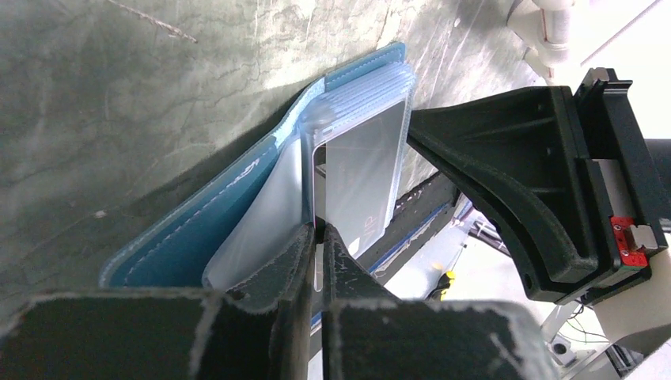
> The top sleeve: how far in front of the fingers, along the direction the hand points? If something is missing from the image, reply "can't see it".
2.2 cm.
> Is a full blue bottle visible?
No.
